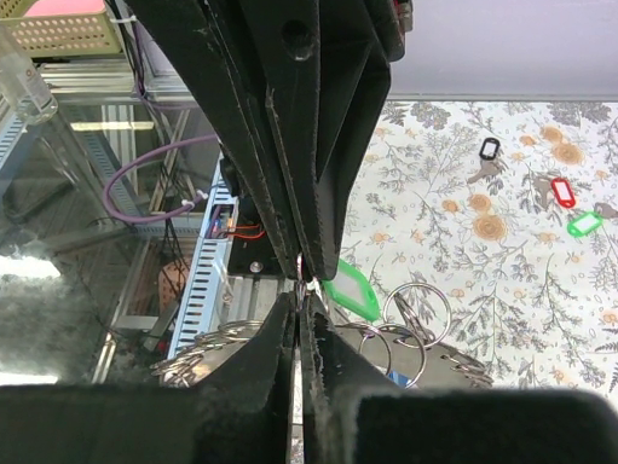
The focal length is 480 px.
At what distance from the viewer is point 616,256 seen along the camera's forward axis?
1.829 ft

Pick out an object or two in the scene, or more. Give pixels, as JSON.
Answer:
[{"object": "green tag", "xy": [350, 293]}]

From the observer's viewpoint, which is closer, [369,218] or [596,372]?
[596,372]

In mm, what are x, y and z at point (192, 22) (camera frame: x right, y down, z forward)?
(-29, -52, 117)

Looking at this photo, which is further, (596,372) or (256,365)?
(596,372)

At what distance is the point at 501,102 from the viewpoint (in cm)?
73.1

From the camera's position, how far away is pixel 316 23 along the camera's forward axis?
0.374ft

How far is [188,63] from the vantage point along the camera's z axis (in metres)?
0.126

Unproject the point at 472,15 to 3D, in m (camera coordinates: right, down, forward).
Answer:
(0.238, -0.317, 0.696)

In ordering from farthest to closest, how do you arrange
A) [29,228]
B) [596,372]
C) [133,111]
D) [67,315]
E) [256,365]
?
[133,111] > [29,228] > [67,315] > [596,372] > [256,365]

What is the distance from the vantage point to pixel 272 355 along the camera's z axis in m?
0.092

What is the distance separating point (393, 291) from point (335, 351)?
461mm

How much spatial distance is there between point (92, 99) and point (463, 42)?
61.3 cm

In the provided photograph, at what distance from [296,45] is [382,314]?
0.436 meters

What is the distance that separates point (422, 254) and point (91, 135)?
21.31 inches

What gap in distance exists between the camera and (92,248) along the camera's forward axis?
24.00 inches

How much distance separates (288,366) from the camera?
91 mm

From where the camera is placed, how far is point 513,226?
0.592 m
